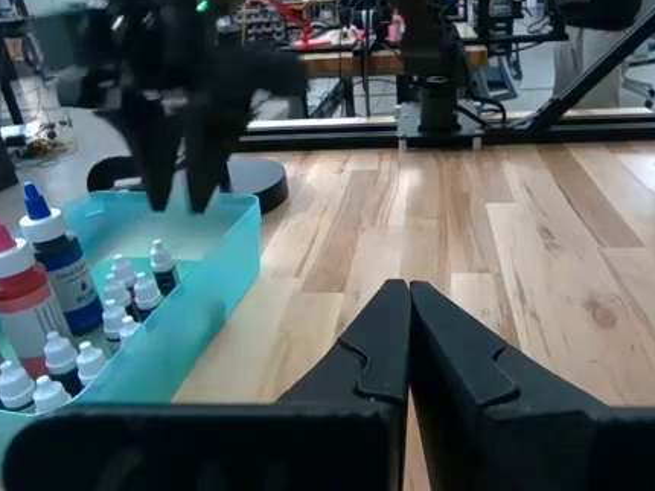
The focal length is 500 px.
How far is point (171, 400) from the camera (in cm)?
31.7
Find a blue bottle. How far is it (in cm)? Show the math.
Position in the image: (49, 237)
Endpoints: (24, 185), (95, 327)
Size in the image = sqrt((95 - 24)^2 + (327 - 185)^2) = 159 px
Real size ≈ 11.8 cm
Depth = focal length * real size / size in the image = 500 * 11.8 / 159 = 37.1 cm
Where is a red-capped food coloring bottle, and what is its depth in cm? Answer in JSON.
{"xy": [19, 287], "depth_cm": 31.5}
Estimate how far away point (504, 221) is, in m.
0.508
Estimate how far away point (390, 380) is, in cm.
6.3
